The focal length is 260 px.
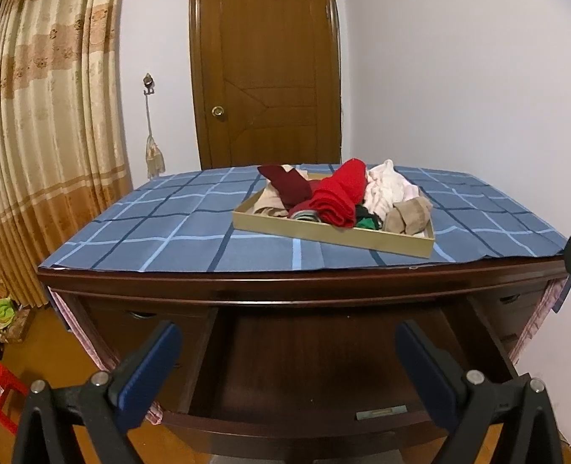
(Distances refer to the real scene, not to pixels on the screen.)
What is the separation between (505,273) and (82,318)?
812 millimetres

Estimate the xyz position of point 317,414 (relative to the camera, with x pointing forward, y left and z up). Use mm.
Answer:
(266, -41, -230)

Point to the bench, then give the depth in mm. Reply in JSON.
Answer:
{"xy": [167, 231], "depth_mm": 420}

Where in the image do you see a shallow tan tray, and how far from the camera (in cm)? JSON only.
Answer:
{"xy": [328, 235], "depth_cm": 35.1}

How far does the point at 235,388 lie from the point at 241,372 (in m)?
0.029

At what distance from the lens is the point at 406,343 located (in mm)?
92

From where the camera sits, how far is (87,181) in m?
1.085

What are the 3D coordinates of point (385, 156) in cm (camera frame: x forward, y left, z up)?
(132.4, -55.4, 43.0)

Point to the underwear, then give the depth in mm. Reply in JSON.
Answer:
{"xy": [338, 199], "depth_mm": 316}

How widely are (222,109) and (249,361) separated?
1.352 metres

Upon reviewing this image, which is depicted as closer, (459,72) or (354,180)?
(354,180)

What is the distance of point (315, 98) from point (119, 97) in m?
1.166

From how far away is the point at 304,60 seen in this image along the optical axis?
1322mm

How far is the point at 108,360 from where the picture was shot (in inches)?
19.08

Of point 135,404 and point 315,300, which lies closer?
point 135,404

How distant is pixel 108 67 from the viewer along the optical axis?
902 millimetres

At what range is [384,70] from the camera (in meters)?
1.126

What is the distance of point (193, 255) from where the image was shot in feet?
1.122

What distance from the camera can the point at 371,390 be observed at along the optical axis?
11.33 inches

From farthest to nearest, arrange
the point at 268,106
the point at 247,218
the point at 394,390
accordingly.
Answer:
1. the point at 268,106
2. the point at 247,218
3. the point at 394,390
